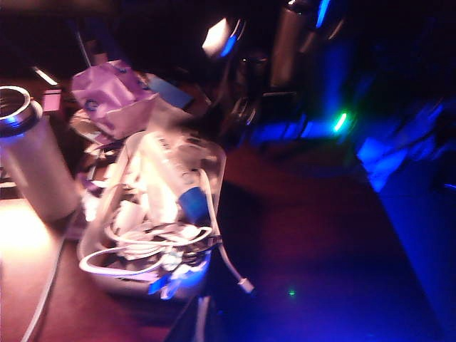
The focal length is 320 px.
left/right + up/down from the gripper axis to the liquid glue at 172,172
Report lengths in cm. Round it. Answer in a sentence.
Shift 8 cm left and 14 cm down.
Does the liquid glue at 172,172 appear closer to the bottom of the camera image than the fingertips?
No.
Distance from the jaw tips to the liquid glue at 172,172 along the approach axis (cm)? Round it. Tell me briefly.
The liquid glue at 172,172: 33 cm.
